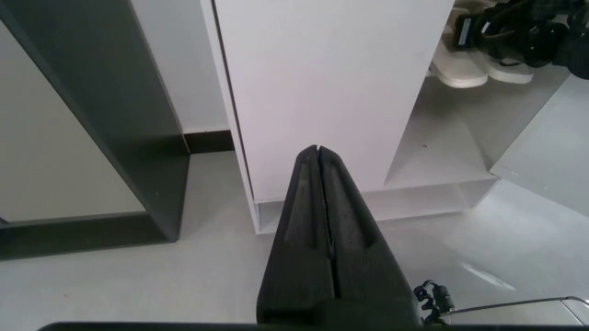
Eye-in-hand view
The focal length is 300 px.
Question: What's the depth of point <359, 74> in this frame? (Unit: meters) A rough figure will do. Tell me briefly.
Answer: Maybe 0.36 metres.

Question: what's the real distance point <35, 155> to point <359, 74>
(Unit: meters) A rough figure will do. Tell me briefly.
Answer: Straight line: 0.43 metres.

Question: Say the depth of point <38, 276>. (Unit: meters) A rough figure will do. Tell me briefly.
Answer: Maybe 0.60 metres.

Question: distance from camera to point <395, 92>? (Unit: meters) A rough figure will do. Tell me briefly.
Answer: Close to 0.39 metres.

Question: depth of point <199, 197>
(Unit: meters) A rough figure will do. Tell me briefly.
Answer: Somewhere near 0.71 metres.

